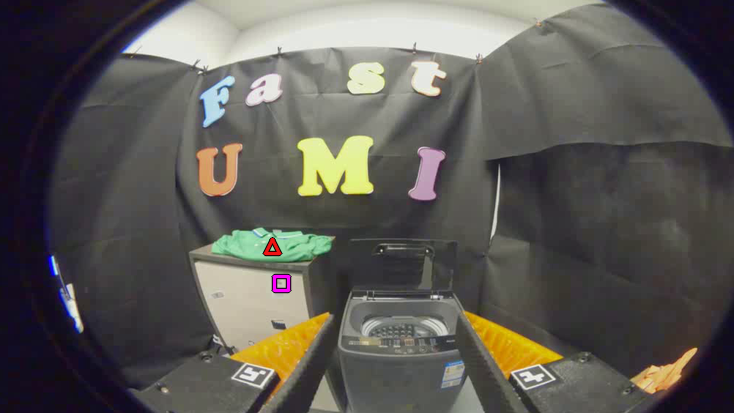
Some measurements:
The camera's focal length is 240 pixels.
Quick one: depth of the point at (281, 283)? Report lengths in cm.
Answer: 52.2
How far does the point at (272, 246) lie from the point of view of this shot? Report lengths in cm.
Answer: 59.4
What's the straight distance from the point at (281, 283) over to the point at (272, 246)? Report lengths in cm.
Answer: 12.4
